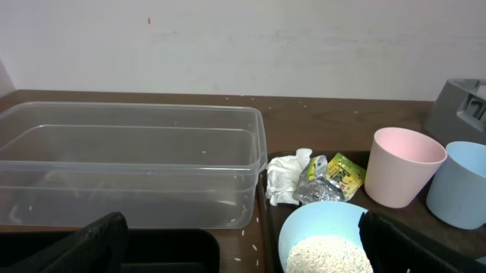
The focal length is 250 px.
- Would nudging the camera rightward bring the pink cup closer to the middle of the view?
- Yes.
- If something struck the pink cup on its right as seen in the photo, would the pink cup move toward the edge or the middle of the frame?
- The middle.
